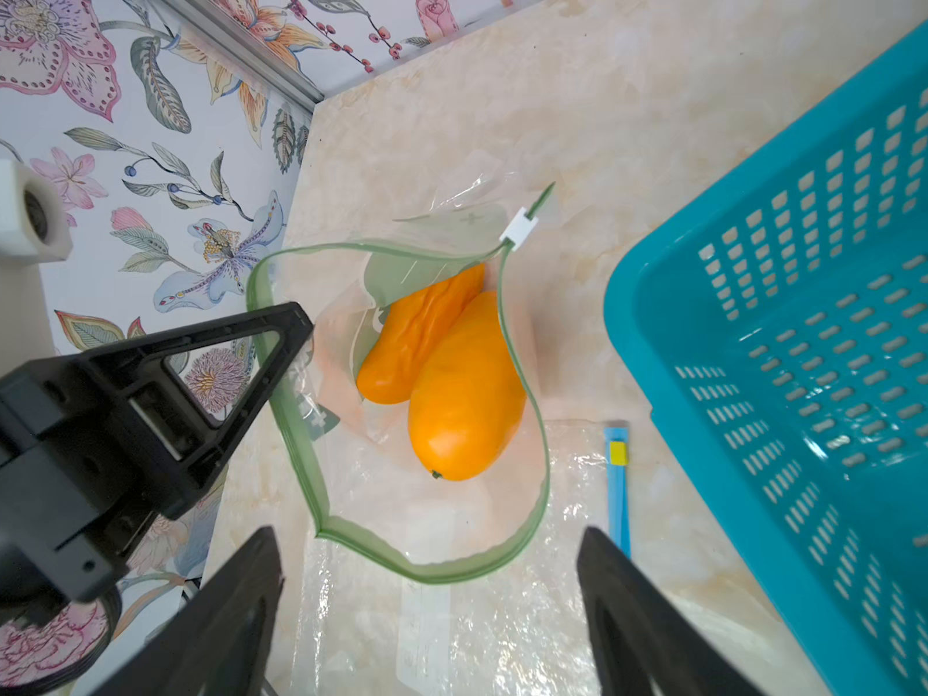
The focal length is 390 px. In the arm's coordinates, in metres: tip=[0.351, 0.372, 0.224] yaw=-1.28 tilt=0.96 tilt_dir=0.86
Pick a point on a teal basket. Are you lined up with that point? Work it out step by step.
Teal basket: pixel (805, 310)
Going straight down, the gripper lands at: (634, 500)
Error right in the image ≈ 0.101 m
Error up in the image ≈ 0.098 m
Image right, in the arm's axes = (cos(yaw), sin(yaw)) = (cos(-1.28), sin(-1.28)) = (0.287, -0.958)
Image up, in the arm's axes = (-sin(yaw), cos(yaw)) = (0.958, 0.287)
Move = error right · image right + error up · image up = 0.101 · (0.287, -0.958) + 0.098 · (0.958, 0.287) = (0.123, -0.069) m
Goal = tip + move = (0.351, 0.372) + (0.123, -0.069) = (0.474, 0.303) m
Distance to move = √(0.123² + (-0.069)²) = 0.141 m
Lined up (within 0.02 m)? 0.141 ≥ 0.02, so no
